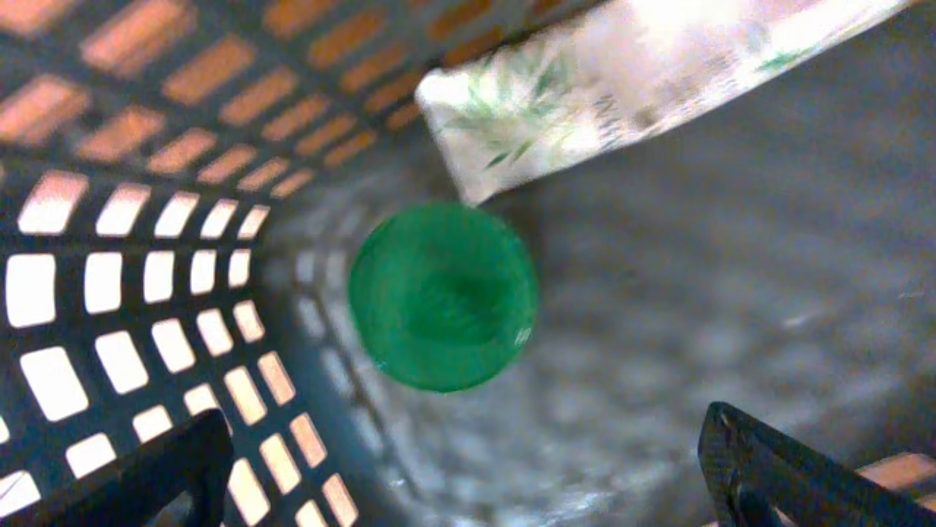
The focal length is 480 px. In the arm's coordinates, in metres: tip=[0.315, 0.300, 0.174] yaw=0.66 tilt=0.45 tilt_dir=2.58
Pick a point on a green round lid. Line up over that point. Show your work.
Green round lid: at (443, 297)
Spot straight below the gripper: (498, 357)
Gap right in the picture ≈ -0.018 m
Gap up in the picture ≈ 0.021 m
Picture right, in the arm's axes = (cos(yaw), sin(yaw)) = (cos(0.66), sin(0.66)) = (0.790, 0.613)
Picture up, in the arm's axes = (-sin(yaw), cos(yaw)) = (-0.613, 0.790)
Move = gap right × picture right + gap up × picture up = -0.018 × (0.790, 0.613) + 0.021 × (-0.613, 0.790) = (-0.027, 0.006) m
New position = tip + move = (0.315, 0.300) + (-0.027, 0.006) = (0.288, 0.306) m
Length of the move = √((-0.027)² + 0.006²) = 0.028 m
Already lined up (within 0.02 m)? 0.028 ≥ 0.02, so no
